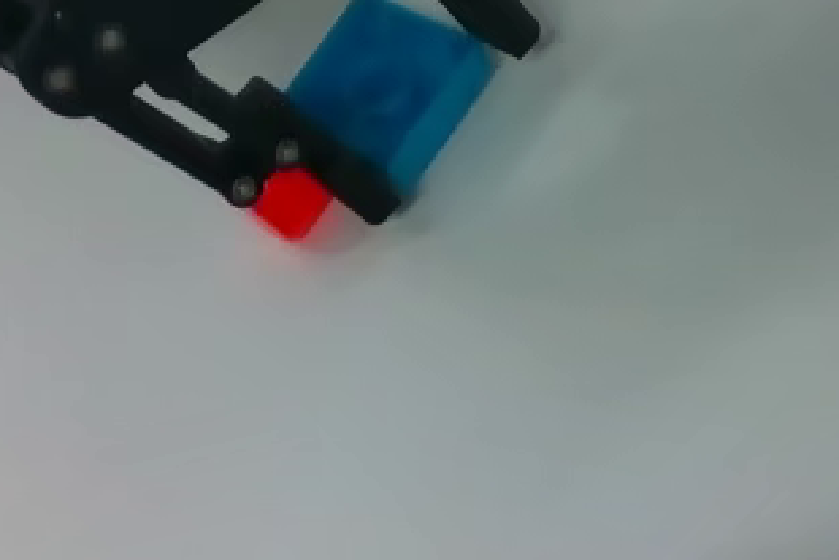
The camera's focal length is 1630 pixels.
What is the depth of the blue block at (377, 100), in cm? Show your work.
Real size ≈ 3.0 cm
Edges: (348, 144), (432, 21)
Size in pixels = sqrt((432 - 348)^2 + (144 - 21)^2) = 149 px
Depth = focal length * real size / size in pixels = 1630 * 3.0 / 149 = 32.8 cm
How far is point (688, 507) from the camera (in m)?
0.272
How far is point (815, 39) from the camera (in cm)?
30.5
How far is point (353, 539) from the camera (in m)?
0.290
